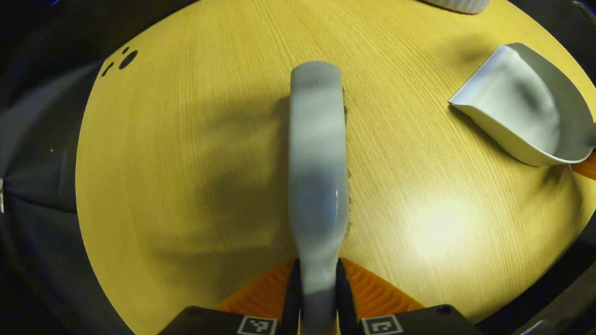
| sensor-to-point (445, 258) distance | 142 mm |
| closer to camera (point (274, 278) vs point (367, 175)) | point (274, 278) |
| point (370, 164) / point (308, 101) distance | 81 mm |
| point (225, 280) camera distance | 166 mm |
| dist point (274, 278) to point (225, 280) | 87 mm |
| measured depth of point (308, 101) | 119 mm |
